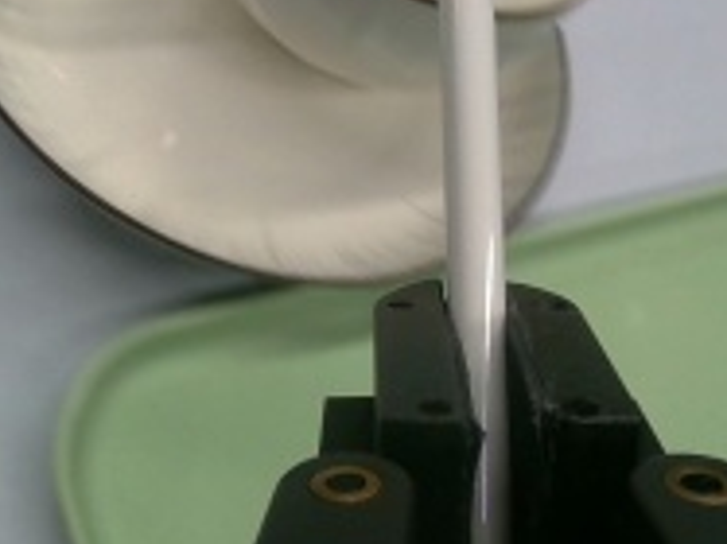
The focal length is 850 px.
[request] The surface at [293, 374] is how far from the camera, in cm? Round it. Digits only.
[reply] 22
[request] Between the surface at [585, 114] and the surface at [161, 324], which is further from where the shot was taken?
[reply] surface at [585, 114]
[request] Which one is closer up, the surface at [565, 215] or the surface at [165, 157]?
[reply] surface at [165, 157]
